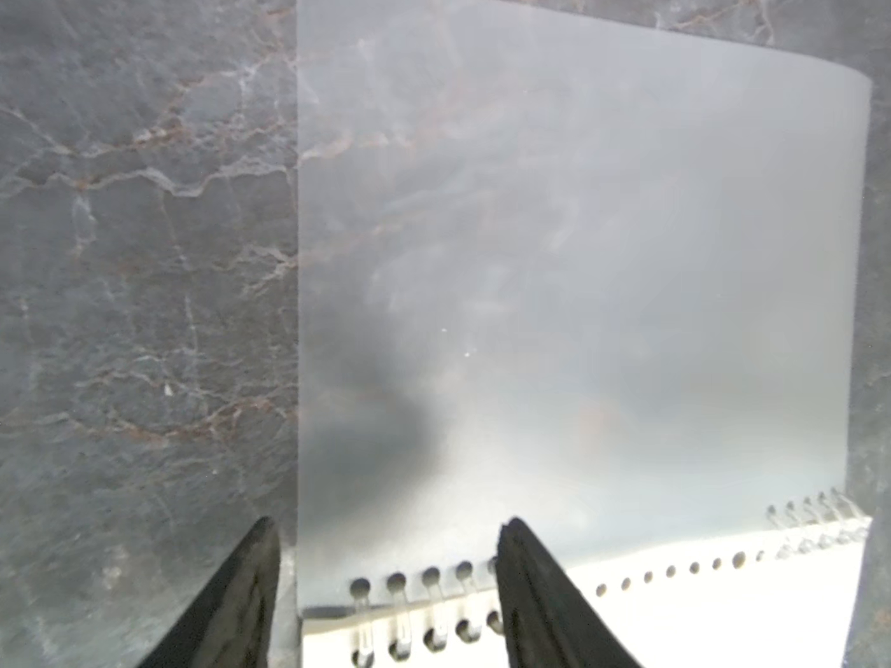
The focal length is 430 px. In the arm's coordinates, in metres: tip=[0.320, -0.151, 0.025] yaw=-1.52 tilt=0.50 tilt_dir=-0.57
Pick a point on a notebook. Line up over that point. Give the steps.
Notebook: pixel (580, 194)
Spot straight below the gripper: (369, 487)
Error right in the image: about 0.065 m
Error up in the image: about 0.075 m
Image right, in the arm's axes = (cos(yaw), sin(yaw)) = (cos(-1.52), sin(-1.52)) = (0.051, -0.999)
Image up, in the arm's axes = (-sin(yaw), cos(yaw)) = (0.999, 0.051)
Move = error right * image right + error up * image up = 0.065 * (0.051, -0.999) + 0.075 * (0.999, 0.051) = (0.078, -0.061) m
Target = tip + move = (0.320, -0.151) + (0.078, -0.061) = (0.398, -0.212) m
Distance to move = sqrt(0.078^2 + (-0.061)^2) = 0.099 m
Lined up before the move (within 0.02 m)? 0.099 >= 0.02, so no
